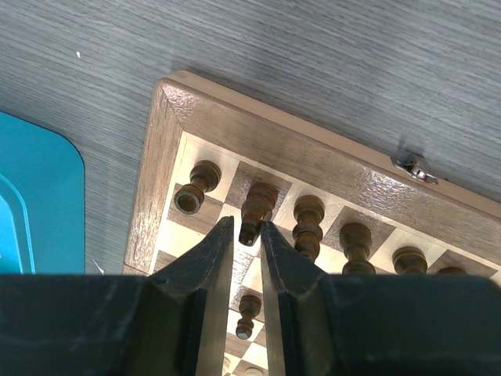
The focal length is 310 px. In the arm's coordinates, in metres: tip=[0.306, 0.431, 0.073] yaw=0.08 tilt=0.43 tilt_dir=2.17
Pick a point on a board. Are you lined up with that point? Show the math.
Board: pixel (160, 180)
Where the gripper would land: (245, 224)
Offset right in the image ≈ -0.059 m
Offset up in the image ≈ 0.005 m
Image right, in the arm's axes = (cos(yaw), sin(yaw)) = (cos(0.08), sin(0.08)) = (0.997, 0.080)
Image up, in the arm's axes = (-sin(yaw), cos(yaw)) = (-0.080, 0.997)
Move = offset right · image right + offset up · image up = -0.059 · (0.997, 0.080) + 0.005 · (-0.080, 0.997) = (-0.059, 0.000) m
New position = tip + move = (0.306, 0.431) + (-0.059, 0.000) = (0.247, 0.431) m
Length of the move = √((-0.059)² + 0.000²) = 0.059 m
Lined up (within 0.02 m)? 0.059 ≥ 0.02, so no
